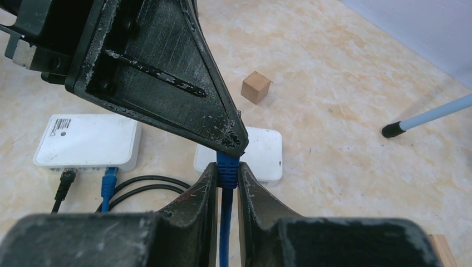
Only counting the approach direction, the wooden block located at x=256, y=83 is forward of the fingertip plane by 7.6 inches.
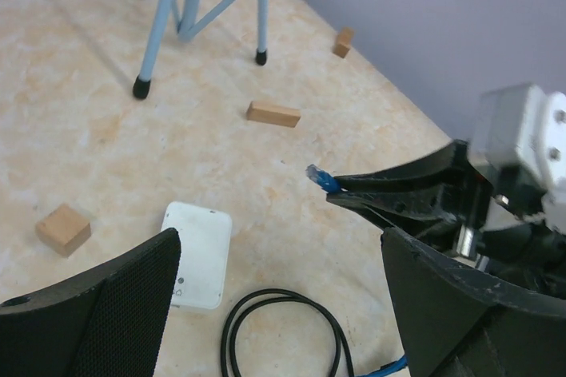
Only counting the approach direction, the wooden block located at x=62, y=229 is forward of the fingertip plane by 3.3 inches.
